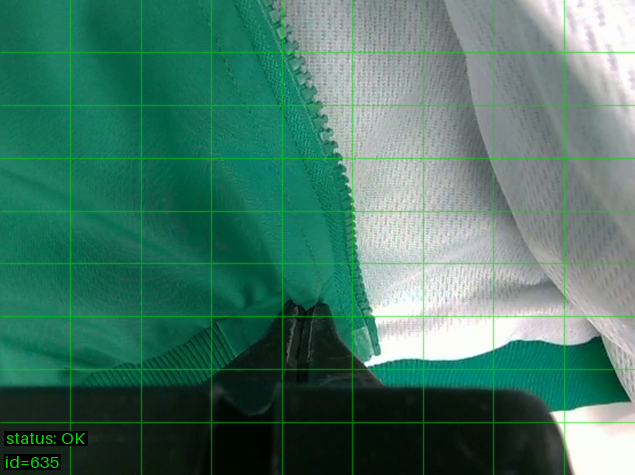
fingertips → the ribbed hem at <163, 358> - 5.0 centimeters
